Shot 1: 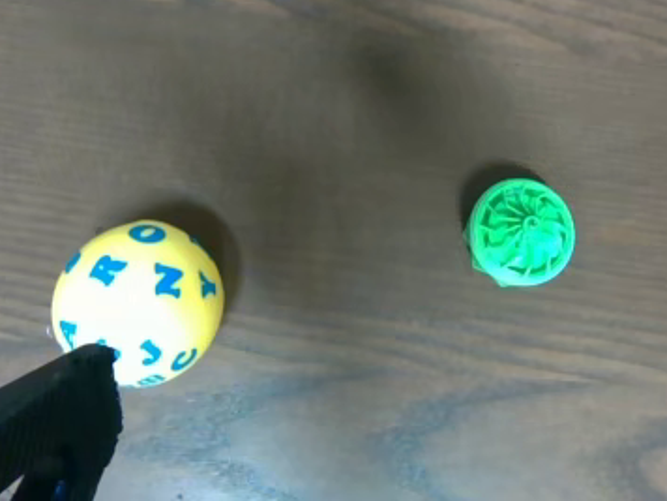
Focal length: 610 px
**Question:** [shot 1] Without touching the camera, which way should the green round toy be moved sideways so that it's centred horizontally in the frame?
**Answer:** left

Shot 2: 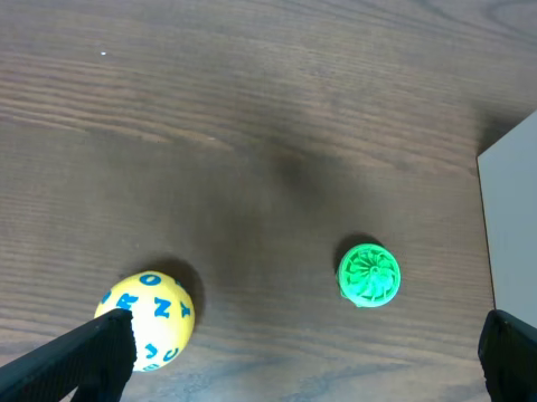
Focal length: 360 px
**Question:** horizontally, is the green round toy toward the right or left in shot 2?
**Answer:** right

